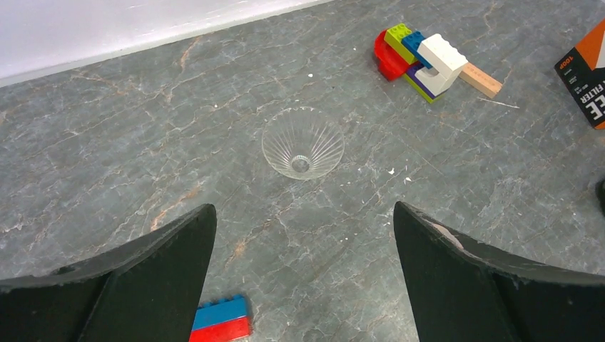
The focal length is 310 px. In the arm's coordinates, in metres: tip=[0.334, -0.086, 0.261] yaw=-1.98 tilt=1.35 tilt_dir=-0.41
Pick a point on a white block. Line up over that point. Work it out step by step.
White block: pixel (439, 53)
Spot straight below the gripper: (299, 279)
Error right in the picture ~ 0.194 m
Error up in the picture ~ 0.291 m
Picture right, in the arm's axes = (cos(yaw), sin(yaw)) = (cos(-1.98), sin(-1.98)) = (-0.398, -0.917)
Picture up, in the arm's axes = (-sin(yaw), cos(yaw)) = (0.917, -0.398)
Move = error right * picture right + error up * picture up = 0.194 * (-0.398, -0.917) + 0.291 * (0.917, -0.398) = (0.190, -0.294) m
Goal = tip + move = (0.334, -0.086) + (0.190, -0.294) = (0.524, -0.380) m
Distance to move = sqrt(0.190**2 + (-0.294)**2) = 0.350 m
Lined up to begin with (within 0.02 m)? 0.350 >= 0.02, so no
